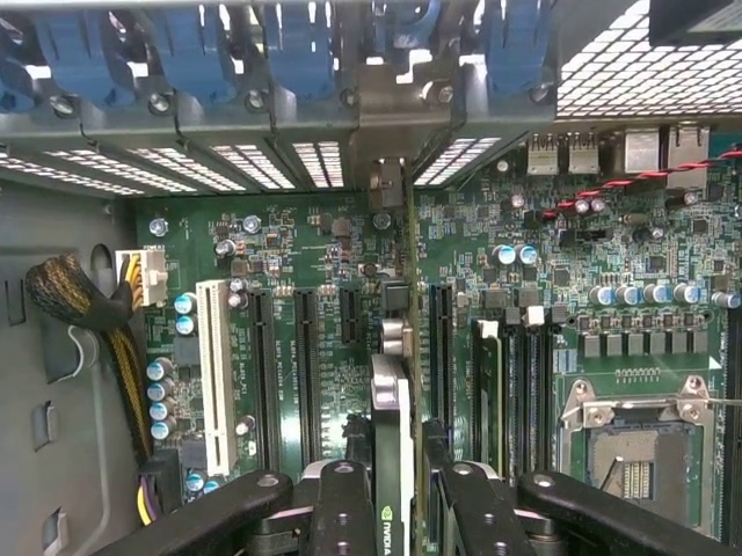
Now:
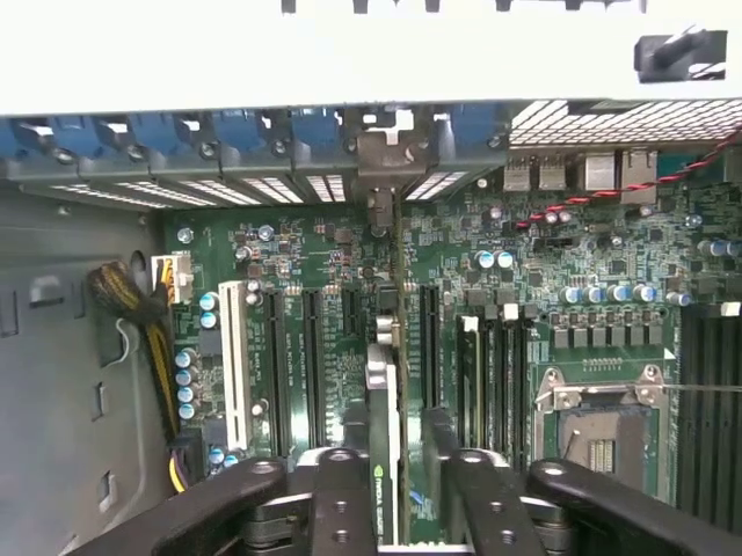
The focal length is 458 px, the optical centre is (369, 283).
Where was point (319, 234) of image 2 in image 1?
[313, 226]
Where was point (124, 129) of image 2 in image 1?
[46, 73]
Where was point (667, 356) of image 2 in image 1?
[712, 365]
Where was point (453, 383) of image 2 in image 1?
[468, 398]
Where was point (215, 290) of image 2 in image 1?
[192, 290]
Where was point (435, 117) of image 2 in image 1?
[461, 60]
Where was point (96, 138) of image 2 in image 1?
[3, 81]
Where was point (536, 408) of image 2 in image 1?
[562, 425]
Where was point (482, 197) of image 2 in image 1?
[502, 183]
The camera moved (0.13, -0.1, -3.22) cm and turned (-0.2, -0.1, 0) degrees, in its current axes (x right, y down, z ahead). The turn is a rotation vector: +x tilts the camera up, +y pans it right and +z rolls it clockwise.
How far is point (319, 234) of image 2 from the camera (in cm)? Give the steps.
Match in image 1: (313, 226)
Lens distortion: small
Corrected for the turn = (313, 226) rotated by (0.2, 0.1, 0) degrees = (314, 224)
Disparity in y = 224 - 234 = -10 px
Pixels from centre = 224 - 283 = -59 px
Depth = (focal length * move down - pixels from centre * move ahead) / disparity = (458 * (-0.1) - (-59) * (-3.22)) / (-10) = (-45.8 - 189.98) / (-10) = -235.78 / (-10) = 23.6 cm
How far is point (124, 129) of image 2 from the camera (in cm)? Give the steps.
Match in image 1: (46, 73)
Lens distortion: small
Corrected for the turn = (46, 73) rotated by (0.2, 0.1, 0) degrees = (47, 71)
Disparity in x = 47 - 124 = -77 px
Pixels from centre = 47 - 369 = -322 px
Depth = (focal length * move right - pixels from centre * move ahead) / disparity = (458 * 0.13 - (-322) * (-3.22)) / (-77) = (59.54 - 1036.84) / (-77) = -977.3 / (-77) = 12.7 cm
